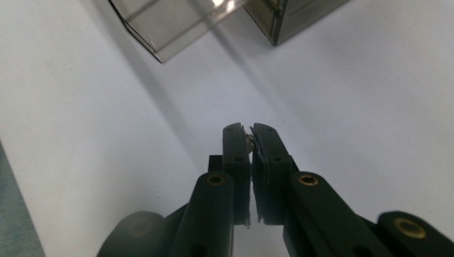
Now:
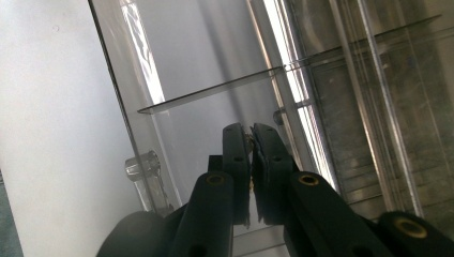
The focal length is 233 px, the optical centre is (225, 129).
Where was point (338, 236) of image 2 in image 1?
on the gripper
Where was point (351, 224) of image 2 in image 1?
on the gripper
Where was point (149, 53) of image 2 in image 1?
out of view
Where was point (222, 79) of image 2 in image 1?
out of view
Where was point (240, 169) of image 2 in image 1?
on the gripper
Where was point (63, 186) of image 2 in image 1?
[21, 57]
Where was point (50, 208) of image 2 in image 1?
[12, 78]
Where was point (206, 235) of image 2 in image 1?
on the gripper
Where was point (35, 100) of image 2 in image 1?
out of view
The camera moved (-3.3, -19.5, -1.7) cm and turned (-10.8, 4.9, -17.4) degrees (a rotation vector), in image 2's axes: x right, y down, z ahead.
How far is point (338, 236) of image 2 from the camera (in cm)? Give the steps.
Match in image 1: it moves with the camera, so can't triangulate
Depth by eye ≈ 5.2 cm
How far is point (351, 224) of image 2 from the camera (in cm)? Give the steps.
Match in image 1: it moves with the camera, so can't triangulate
Depth by eye ≈ 5.5 cm
